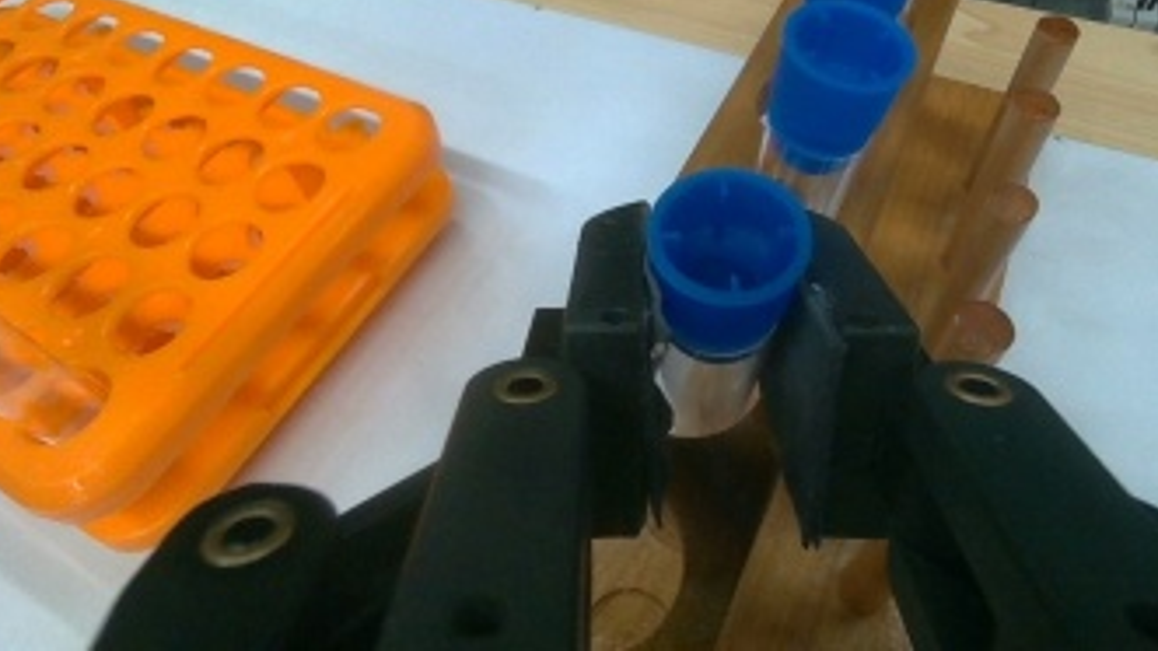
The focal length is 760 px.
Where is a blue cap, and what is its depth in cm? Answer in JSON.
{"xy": [729, 222], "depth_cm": 8.6}
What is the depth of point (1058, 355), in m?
0.201
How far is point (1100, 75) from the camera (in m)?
0.295
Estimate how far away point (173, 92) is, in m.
0.220
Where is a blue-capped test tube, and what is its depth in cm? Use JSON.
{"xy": [848, 57], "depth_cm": 9.6}
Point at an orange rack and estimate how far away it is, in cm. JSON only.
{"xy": [173, 201], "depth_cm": 19.5}
